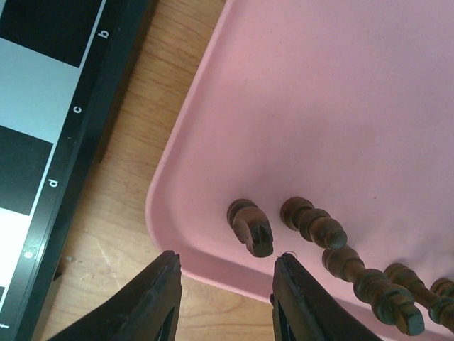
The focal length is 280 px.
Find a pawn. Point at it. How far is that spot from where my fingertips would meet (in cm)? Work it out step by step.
Where the fingertips would meet: pixel (230, 268), depth ~ 9.5 cm
Pawn: pixel (317, 227), depth ~ 11.1 cm
Forward = object depth - fingertip depth = 11.1 - 9.5 = 1.6 cm
Right of the fingertips ~ 3.5 cm
Down from the fingertips ~ -1.1 cm
Distance = sqrt(forward**2 + right**2 + down**2) = sqrt(1.6**2 + 3.5**2 + (-1.1)**2) = 4.0 cm
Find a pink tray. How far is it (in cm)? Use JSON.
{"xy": [320, 101], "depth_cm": 14.0}
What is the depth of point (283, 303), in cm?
8.3
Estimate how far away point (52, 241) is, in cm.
11.6
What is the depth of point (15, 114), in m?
0.108
